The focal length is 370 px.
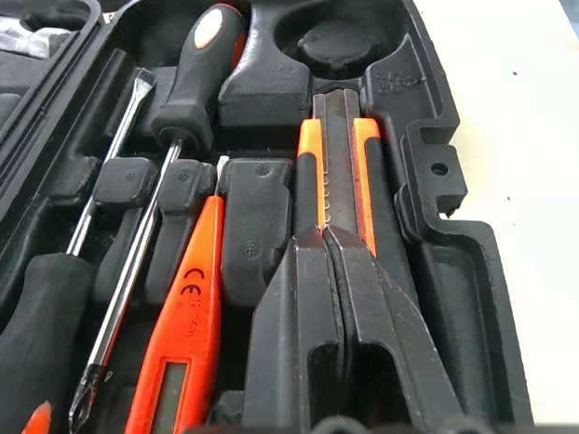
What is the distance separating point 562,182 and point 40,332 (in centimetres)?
17.5

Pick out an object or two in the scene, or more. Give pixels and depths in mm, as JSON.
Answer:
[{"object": "utility knife", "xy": [341, 171], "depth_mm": 118}]

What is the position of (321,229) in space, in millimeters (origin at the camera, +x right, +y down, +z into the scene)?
(9, 3, 104)

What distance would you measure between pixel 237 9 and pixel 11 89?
0.11 meters

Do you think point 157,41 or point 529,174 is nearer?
point 529,174

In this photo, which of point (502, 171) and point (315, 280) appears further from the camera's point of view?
point (502, 171)

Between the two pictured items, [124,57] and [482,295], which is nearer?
[482,295]

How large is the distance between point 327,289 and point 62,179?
0.10 meters

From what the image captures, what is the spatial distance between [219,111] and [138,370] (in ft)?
0.30

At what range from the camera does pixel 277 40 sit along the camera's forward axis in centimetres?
16.2

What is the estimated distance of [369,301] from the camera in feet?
0.21

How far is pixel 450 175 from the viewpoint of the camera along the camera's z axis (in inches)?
4.13

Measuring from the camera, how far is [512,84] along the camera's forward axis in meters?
0.17

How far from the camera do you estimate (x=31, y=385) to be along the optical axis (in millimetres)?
87

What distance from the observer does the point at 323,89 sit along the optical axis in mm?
145

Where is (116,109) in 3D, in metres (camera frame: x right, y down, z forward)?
(-0.071, -0.044, 0.151)

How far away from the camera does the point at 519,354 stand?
7.8cm

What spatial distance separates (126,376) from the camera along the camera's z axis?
9.4 centimetres
